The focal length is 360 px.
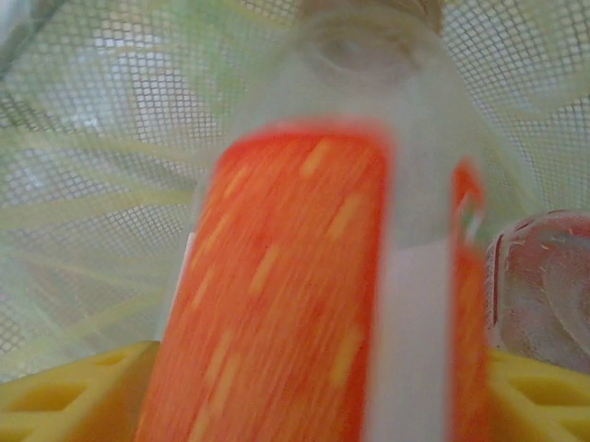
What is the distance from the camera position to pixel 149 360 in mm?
81

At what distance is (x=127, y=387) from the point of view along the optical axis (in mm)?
72

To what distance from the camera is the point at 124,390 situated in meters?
0.070

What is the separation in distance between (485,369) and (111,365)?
7.6cm

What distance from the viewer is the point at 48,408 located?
6.9cm

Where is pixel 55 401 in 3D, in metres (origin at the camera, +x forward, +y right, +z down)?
(0.070, -0.046, 0.035)

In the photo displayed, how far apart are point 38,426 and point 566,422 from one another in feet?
0.270

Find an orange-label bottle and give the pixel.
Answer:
(286, 276)

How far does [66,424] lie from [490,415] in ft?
0.231

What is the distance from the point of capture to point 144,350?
0.082m

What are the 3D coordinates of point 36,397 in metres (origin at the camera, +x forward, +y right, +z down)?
(0.067, -0.047, 0.033)

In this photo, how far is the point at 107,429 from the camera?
6.4 cm

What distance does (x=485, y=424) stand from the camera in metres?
0.063

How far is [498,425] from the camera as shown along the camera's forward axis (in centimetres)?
6.2
